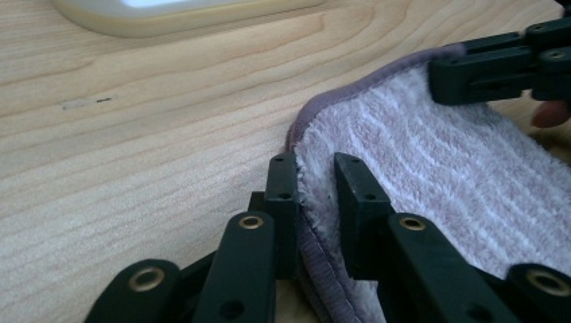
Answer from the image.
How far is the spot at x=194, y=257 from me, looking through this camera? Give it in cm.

9.4

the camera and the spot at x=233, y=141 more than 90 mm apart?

yes

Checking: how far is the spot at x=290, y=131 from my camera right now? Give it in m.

0.116

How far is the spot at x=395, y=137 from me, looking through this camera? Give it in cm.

13.3

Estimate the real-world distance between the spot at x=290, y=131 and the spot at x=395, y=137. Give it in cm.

5.1

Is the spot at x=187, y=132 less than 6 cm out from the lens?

no

